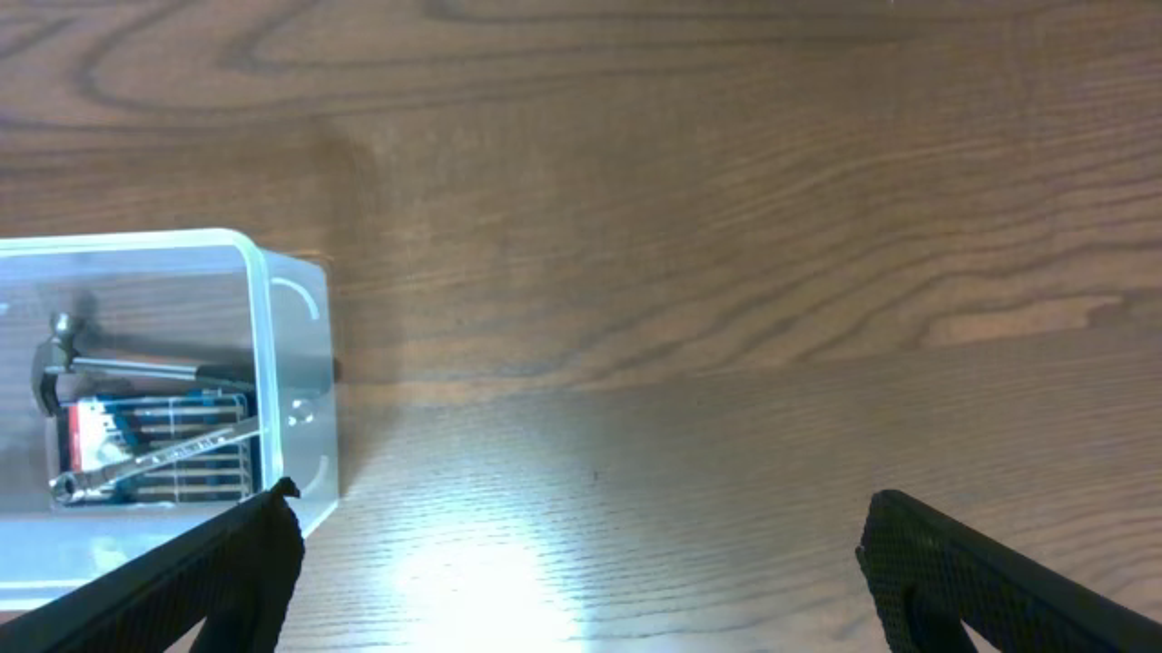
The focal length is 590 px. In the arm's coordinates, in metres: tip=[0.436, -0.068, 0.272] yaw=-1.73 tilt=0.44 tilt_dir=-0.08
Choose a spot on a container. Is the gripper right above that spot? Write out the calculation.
Container: at (184, 296)
Going straight down, the gripper lands at: (595, 382)
Offset right in the image ≈ -0.275 m
Offset up in the image ≈ 0.054 m
Image right, in the arm's axes = (cos(yaw), sin(yaw)) = (cos(-1.73), sin(-1.73)) = (-0.159, -0.987)
Image up, in the arm's axes = (-sin(yaw), cos(yaw)) = (0.987, -0.159)
Move = offset right · image right + offset up · image up = -0.275 · (-0.159, -0.987) + 0.054 · (0.987, -0.159) = (0.097, 0.263) m
Target = tip + move = (0.436, -0.068) + (0.097, 0.263) = (0.533, 0.195) m
Distance to move = √(0.097² + 0.263²) = 0.280 m
Lined up (within 0.02 m)? 0.280 ≥ 0.02, so no
